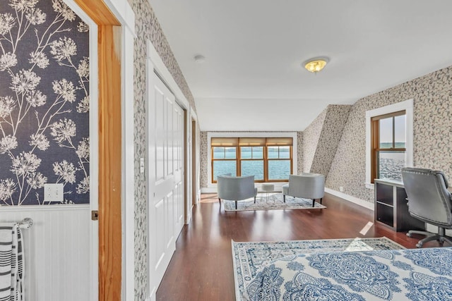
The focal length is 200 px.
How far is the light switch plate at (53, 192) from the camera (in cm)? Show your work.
Edges: (43, 192), (63, 192)
Physical span ~ 12.1 cm
Span in pixels = 63 - 43 = 20 px
Depth = focal length * physical span / span in pixels = 200 * 12.1 / 20 = 121.0 cm
